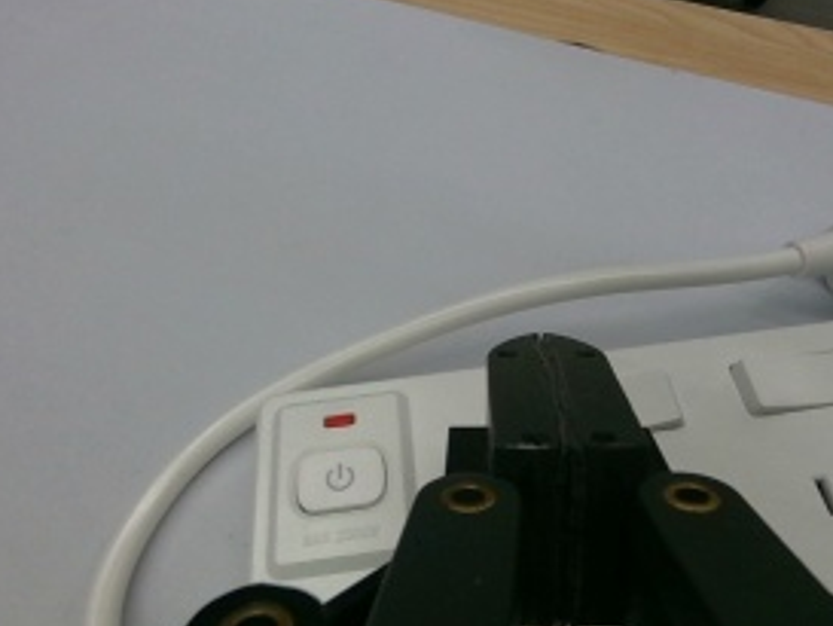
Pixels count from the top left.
To grasp the power button at pixel column 340, row 474, the gripper must open about 1.2 centimeters.
The power button at pixel column 340, row 474 sits 13.4 centimeters from the camera.
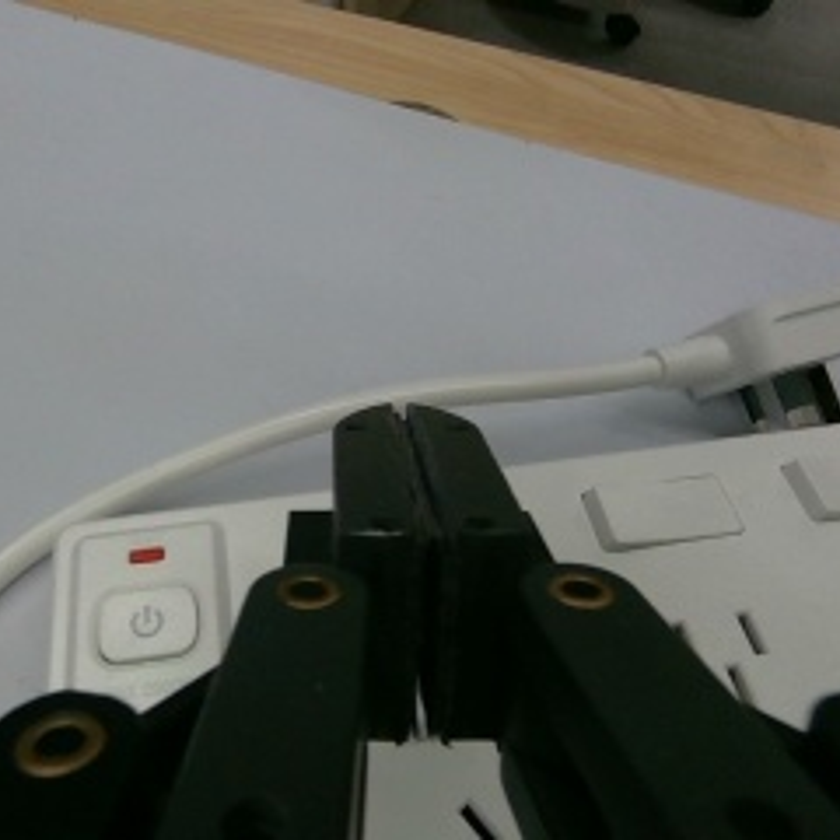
The power button sits 13.7 centimeters from the camera.
